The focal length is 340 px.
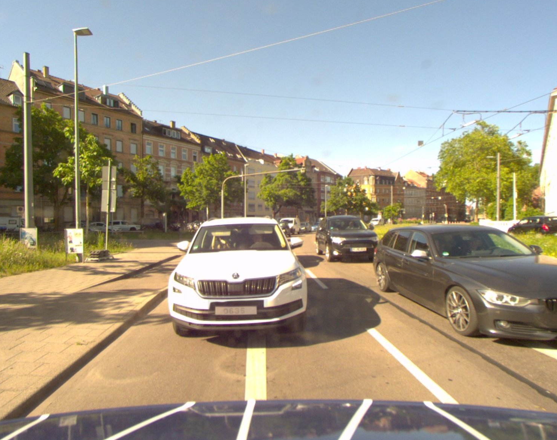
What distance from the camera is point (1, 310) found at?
590 cm

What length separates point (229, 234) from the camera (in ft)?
18.4

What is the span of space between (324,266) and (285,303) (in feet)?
27.5

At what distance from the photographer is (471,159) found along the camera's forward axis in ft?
202

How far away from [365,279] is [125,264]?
29.5 ft

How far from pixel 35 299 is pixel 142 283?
9.47 feet

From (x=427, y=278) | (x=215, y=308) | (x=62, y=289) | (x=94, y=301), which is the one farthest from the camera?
(x=62, y=289)

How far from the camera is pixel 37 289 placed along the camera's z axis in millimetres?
7750

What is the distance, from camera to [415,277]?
562 cm

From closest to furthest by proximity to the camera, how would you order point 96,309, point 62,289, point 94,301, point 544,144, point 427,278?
point 427,278, point 96,309, point 94,301, point 62,289, point 544,144

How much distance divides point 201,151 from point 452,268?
64.8 meters

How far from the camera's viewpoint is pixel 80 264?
12107 mm

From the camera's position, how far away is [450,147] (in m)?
60.9

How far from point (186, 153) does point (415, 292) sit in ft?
203

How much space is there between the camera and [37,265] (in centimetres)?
1068

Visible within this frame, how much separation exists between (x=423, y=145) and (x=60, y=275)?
19.2 meters

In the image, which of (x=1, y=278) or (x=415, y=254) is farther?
(x=1, y=278)

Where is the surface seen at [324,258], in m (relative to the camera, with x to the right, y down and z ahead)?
(1.83, 1.63, 14.50)

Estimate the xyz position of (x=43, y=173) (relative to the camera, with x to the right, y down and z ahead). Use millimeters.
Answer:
(-19161, -3758, 26630)

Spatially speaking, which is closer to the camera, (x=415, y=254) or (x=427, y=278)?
(x=427, y=278)

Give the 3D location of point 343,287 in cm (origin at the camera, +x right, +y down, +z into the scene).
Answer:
(156, 166, 852)

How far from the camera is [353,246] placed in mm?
11648

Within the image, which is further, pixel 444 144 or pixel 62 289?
pixel 444 144
